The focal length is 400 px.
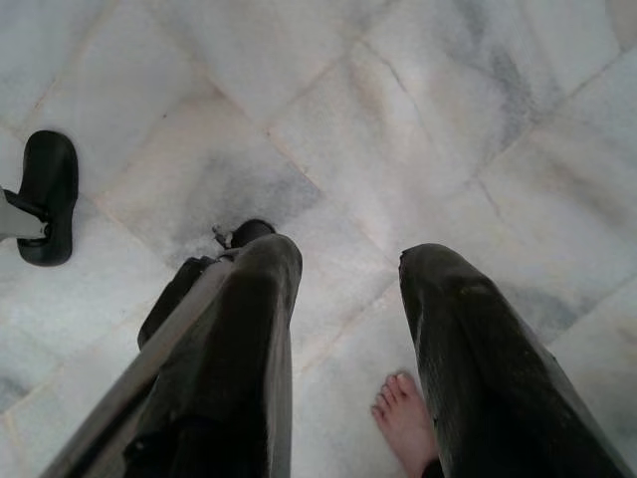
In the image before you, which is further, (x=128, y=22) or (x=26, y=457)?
(x=26, y=457)

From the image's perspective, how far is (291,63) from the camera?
611mm

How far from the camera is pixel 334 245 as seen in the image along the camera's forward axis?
0.659 metres

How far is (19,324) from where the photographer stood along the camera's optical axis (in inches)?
25.17

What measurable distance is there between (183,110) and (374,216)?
0.342m

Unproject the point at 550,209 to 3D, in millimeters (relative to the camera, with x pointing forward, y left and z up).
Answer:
(690, -404, 39)

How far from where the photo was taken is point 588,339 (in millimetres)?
738

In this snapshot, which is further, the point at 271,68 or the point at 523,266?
the point at 523,266

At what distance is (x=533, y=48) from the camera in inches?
25.41

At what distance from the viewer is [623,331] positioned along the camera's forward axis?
2.444ft

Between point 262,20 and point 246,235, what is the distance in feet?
1.064

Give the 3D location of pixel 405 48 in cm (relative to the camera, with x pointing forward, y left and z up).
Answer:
(62.5, -13.7, 28.9)

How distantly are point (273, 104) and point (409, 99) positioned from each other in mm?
217

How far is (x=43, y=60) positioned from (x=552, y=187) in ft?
2.727

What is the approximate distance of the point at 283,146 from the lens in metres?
0.627

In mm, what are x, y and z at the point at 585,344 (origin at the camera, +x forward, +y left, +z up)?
(739, -499, -209)

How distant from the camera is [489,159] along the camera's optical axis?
0.665 m

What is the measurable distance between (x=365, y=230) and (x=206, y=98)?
32.4 centimetres

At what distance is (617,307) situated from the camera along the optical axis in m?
0.735

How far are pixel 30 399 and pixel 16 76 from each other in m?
0.514
